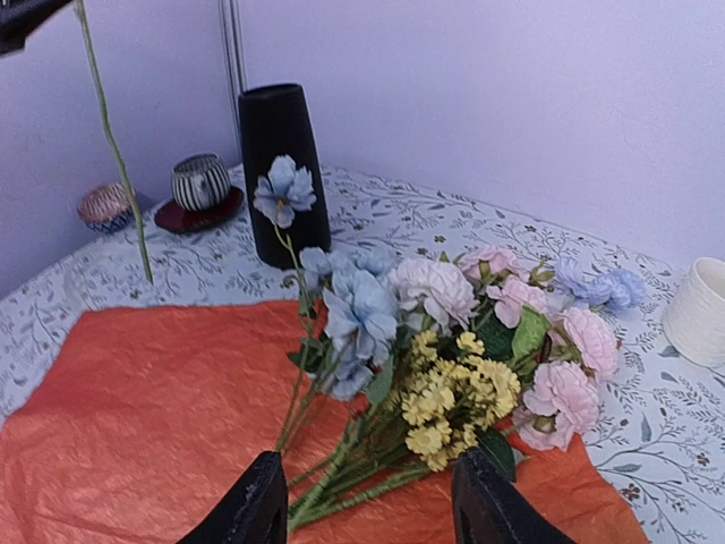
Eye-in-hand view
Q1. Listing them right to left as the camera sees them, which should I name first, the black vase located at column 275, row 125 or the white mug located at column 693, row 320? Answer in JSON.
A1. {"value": "the white mug"}

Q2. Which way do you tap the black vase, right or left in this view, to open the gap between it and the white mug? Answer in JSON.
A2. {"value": "left"}

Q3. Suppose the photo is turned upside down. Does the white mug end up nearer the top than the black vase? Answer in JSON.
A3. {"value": "yes"}

